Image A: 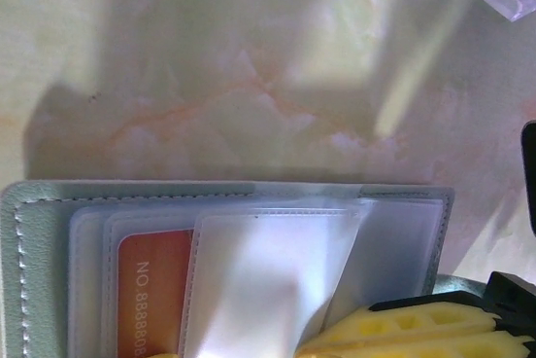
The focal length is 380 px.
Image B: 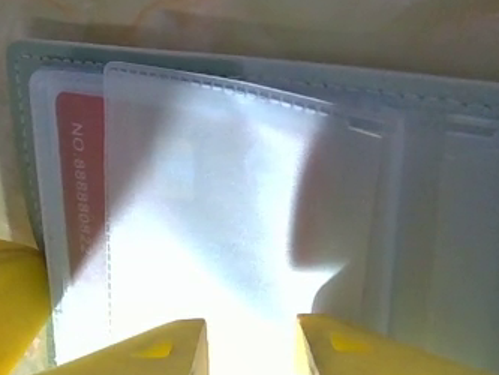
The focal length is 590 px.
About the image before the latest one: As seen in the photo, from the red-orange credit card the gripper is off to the right.
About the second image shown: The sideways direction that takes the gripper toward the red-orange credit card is left.
